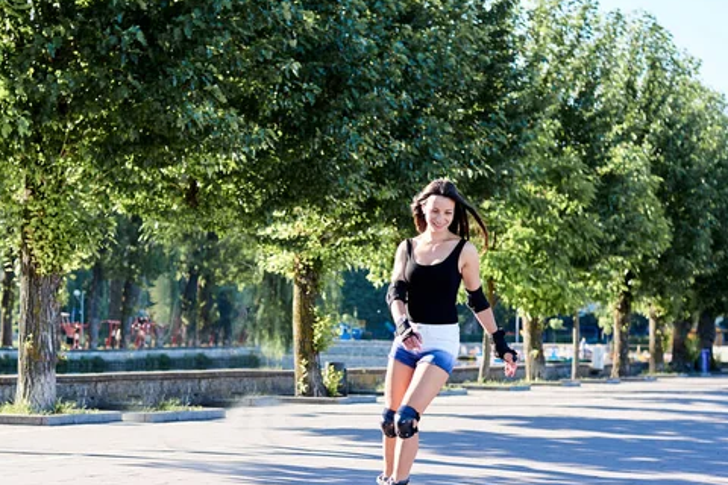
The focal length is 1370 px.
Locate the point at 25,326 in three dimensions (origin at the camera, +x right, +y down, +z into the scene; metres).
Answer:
(-4.90, 1.22, 19.67)

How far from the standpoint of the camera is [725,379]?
4972 centimetres

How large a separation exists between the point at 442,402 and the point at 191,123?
1176cm

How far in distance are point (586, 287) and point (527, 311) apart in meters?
5.03

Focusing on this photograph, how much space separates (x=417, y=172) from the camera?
76.0ft

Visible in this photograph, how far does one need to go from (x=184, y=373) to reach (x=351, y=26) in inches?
326

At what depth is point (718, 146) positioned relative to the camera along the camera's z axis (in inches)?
2120

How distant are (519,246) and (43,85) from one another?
2039cm

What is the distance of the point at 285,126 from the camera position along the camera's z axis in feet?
70.7

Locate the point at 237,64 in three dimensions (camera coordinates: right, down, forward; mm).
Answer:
(-1703, -2396, 18398)

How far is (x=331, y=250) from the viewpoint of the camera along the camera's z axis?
87.3 ft

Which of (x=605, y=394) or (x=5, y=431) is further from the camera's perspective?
(x=605, y=394)

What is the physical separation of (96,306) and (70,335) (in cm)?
1268

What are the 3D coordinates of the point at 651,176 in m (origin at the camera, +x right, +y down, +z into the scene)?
(8.96, -2.06, 42.92)

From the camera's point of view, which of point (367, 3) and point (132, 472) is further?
point (367, 3)

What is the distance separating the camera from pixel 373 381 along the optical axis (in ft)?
110

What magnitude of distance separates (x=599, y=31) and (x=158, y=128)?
2706cm

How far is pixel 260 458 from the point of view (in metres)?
13.7

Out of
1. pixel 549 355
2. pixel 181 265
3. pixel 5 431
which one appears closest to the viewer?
pixel 5 431

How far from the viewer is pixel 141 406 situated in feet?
73.5

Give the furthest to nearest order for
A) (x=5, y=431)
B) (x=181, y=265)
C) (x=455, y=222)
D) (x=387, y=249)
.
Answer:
(x=181, y=265) > (x=387, y=249) > (x=5, y=431) > (x=455, y=222)

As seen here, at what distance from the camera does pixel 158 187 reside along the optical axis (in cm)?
2269

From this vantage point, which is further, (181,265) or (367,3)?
(181,265)
